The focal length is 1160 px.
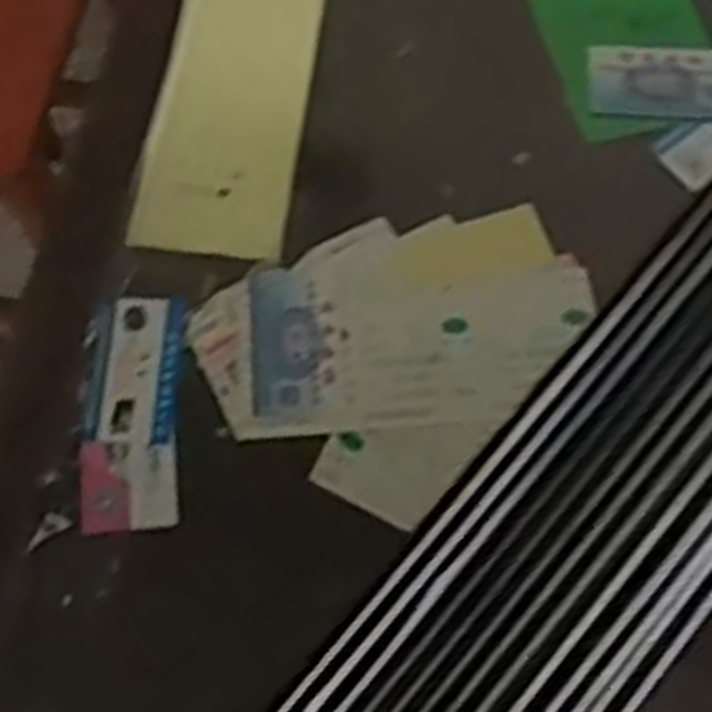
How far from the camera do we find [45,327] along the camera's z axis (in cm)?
70.4

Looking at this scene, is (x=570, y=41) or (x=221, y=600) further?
(x=570, y=41)

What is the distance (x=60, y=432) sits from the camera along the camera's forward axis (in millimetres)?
678

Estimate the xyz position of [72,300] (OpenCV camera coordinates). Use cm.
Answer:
(-17.5, -3.4, 70.6)

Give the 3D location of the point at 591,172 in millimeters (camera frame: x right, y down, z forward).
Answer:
(147, -115, 733)

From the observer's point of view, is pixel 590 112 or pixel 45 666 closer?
pixel 45 666

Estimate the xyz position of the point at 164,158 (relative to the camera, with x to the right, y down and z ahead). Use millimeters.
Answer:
(-123, -127, 734)

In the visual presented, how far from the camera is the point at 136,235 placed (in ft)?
2.354

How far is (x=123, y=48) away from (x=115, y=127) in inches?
2.32

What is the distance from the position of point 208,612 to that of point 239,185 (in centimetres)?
26.0

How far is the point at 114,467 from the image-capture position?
668 mm

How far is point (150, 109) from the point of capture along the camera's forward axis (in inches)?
29.33

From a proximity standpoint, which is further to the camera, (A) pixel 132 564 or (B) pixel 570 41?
(B) pixel 570 41

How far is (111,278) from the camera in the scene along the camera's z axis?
709 mm

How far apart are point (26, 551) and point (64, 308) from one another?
149mm

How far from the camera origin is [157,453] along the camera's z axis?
2.202 feet

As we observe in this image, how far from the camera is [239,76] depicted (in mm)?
750

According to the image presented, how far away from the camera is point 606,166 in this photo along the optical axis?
2.409 feet

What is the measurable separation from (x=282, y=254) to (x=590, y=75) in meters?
0.234

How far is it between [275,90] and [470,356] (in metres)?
0.219

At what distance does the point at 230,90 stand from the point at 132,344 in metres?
0.184
